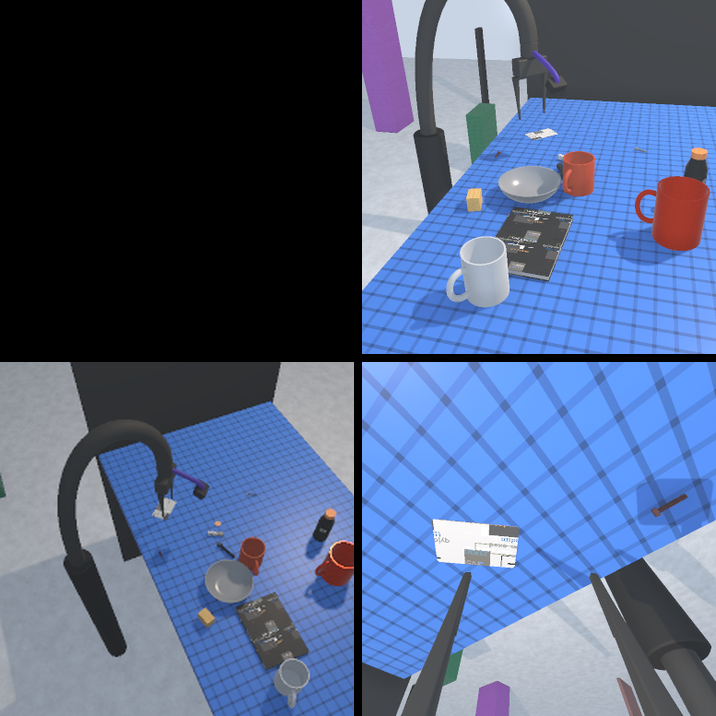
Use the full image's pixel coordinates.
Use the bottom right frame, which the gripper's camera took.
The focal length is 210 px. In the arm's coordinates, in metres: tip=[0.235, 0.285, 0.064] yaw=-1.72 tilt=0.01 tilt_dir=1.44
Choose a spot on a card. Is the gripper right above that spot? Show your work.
Card: at (476, 543)
Where the gripper would land: (526, 517)
Gap right in the picture ≈ -0.052 m
Gap up in the picture ≈ -0.030 m
Picture right, in the arm's axes = (cos(yaw), sin(yaw)) = (cos(-1.72), sin(-1.72)) = (-0.149, -0.989)
Picture up, in the arm's axes = (-sin(yaw), cos(yaw)) = (0.989, -0.149)
Move = gap right · picture right + gap up · picture up = -0.052 · (-0.149, -0.989) + (-0.030) · (0.989, -0.149) = (-0.022, 0.056) m
Target = tip + move = (0.235, 0.285) + (-0.022, 0.056) = (0.213, 0.341) m
Distance to move = √((-0.022)² + 0.056²) = 0.060 m
Lined up (within 0.02 m)? 0.060 ≥ 0.02, so no
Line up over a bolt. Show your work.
Bolt: at (668, 505)
Where the gripper would land: (526, 517)
Gap right in the picture ≈ 0.127 m
Gap up in the picture ≈ 0.017 m
Picture right, in the arm's axes = (cos(yaw), sin(yaw)) = (cos(-1.72), sin(-1.72)) = (-0.149, -0.989)
Picture up, in the arm's axes = (-sin(yaw), cos(yaw)) = (0.989, -0.149)
Move = gap right · picture right + gap up · picture up = 0.127 · (-0.149, -0.989) + 0.017 · (0.989, -0.149) = (-0.002, -0.128) m
Target = tip + move = (0.235, 0.285) + (-0.002, -0.128) = (0.233, 0.157) m
Distance to move = √((-0.002)² + (-0.128)²) = 0.128 m
Lined up already (within 0.02 m)? 0.128 ≥ 0.02, so no
